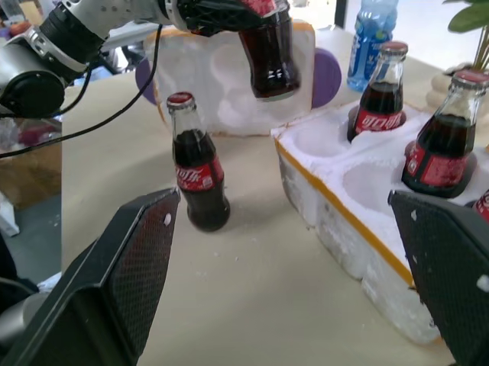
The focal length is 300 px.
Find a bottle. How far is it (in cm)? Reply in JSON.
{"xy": [197, 165], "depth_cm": 31.6}
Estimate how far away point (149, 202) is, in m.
0.08
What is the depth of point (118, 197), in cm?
44.4
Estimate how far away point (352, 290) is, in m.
0.31
